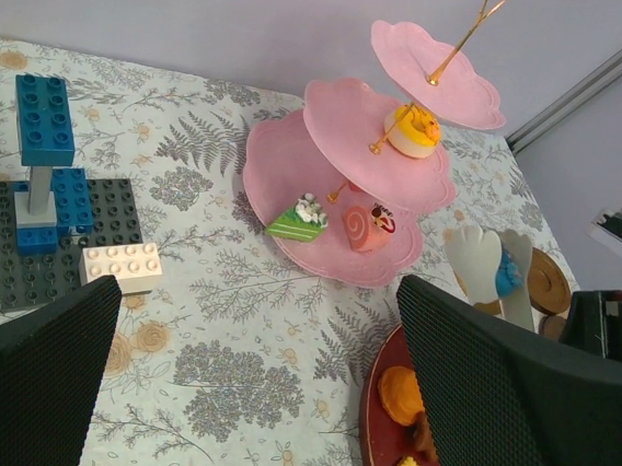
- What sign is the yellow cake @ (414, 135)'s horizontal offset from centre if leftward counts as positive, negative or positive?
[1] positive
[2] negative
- 2
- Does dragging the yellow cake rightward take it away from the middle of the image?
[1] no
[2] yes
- 2
